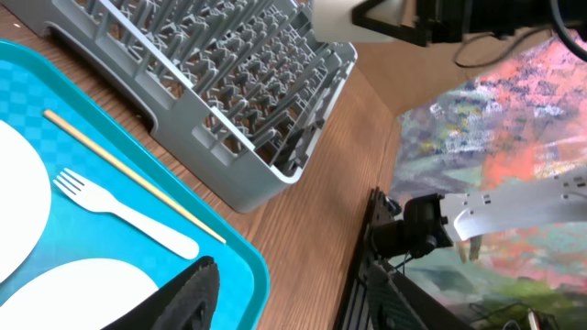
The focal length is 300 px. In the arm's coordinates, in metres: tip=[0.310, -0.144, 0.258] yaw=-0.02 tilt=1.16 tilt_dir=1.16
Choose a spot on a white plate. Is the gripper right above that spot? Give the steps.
White plate: pixel (25, 187)
Going straight down, the gripper lands at: (99, 320)
Error right in the picture ≈ -0.091 m
Error up in the picture ≈ 0.096 m
Picture right, in the arm's axes = (cos(yaw), sin(yaw)) = (cos(-0.02), sin(-0.02)) = (1.000, -0.020)
Picture up, in the arm's axes = (-sin(yaw), cos(yaw)) = (0.020, 1.000)
Move = error right · picture right + error up · picture up = -0.091 · (1.000, -0.020) + 0.096 · (0.020, 1.000) = (-0.089, 0.098) m
Goal = tip + move = (0.310, -0.144) + (-0.089, 0.098) = (0.221, -0.046) m
Distance to move = √((-0.089)² + 0.098²) = 0.132 m
Lined up (within 0.02 m)? 0.132 ≥ 0.02, so no
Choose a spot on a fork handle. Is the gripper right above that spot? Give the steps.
Fork handle: pixel (166, 235)
Going straight down, the gripper lands at: (99, 320)
Error right in the picture ≈ 0.039 m
Error up in the picture ≈ 0.088 m
Picture right, in the arm's axes = (cos(yaw), sin(yaw)) = (cos(-0.02), sin(-0.02)) = (1.000, -0.020)
Picture up, in the arm's axes = (-sin(yaw), cos(yaw)) = (0.020, 1.000)
Move = error right · picture right + error up · picture up = 0.039 · (1.000, -0.020) + 0.088 · (0.020, 1.000) = (0.041, 0.087) m
Goal = tip + move = (0.310, -0.144) + (0.041, 0.087) = (0.351, -0.057) m
Distance to move = √(0.041² + 0.087²) = 0.096 m
Lined up (within 0.02 m)? 0.096 ≥ 0.02, so no
